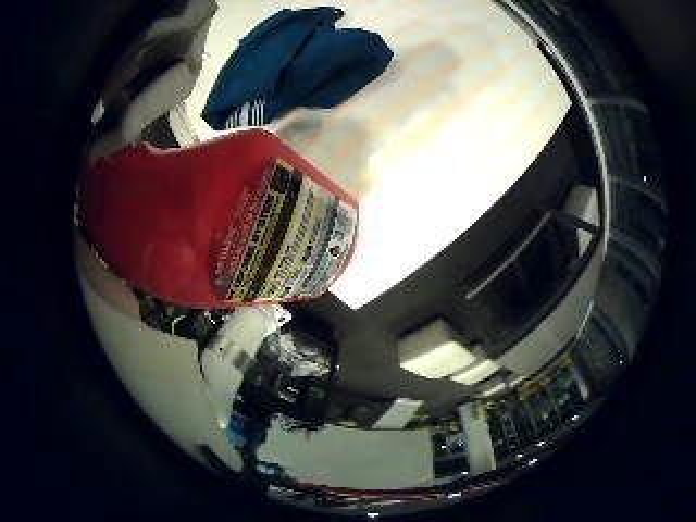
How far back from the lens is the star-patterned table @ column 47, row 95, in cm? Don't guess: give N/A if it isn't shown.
N/A
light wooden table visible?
Yes
